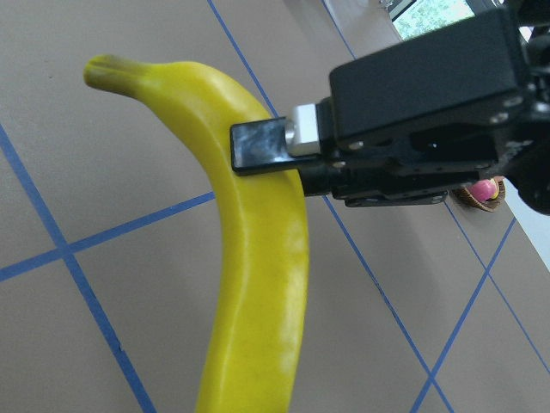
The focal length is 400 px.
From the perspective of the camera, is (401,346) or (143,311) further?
(401,346)

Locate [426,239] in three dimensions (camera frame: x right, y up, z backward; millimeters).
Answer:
(306, -64, -806)

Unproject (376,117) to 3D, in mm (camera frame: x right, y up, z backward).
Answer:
(36, 32, -142)

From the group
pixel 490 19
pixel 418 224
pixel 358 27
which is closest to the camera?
pixel 490 19

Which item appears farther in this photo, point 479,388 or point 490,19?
point 479,388

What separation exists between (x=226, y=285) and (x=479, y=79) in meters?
0.13

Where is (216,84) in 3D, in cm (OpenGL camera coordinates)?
(-2.9, 6.1, -19.6)

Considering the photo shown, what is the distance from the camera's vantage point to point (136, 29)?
54.0cm

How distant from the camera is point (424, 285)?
0.73 meters

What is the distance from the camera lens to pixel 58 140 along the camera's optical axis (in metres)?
0.41

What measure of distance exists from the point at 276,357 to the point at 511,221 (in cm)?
121.2

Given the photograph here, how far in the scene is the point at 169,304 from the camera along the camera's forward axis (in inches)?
16.07

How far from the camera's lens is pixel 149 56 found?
535mm

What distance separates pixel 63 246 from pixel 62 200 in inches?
1.83

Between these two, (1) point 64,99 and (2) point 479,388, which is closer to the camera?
(1) point 64,99

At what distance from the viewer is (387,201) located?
236mm

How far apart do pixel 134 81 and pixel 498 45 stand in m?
0.16

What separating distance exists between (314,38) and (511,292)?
2.478 feet

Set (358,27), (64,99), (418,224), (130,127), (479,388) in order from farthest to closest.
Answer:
(358,27)
(418,224)
(479,388)
(130,127)
(64,99)

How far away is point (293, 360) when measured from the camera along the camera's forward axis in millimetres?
178

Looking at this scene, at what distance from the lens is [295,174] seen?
0.20m

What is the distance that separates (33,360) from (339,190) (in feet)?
0.92

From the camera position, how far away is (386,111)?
0.14 metres
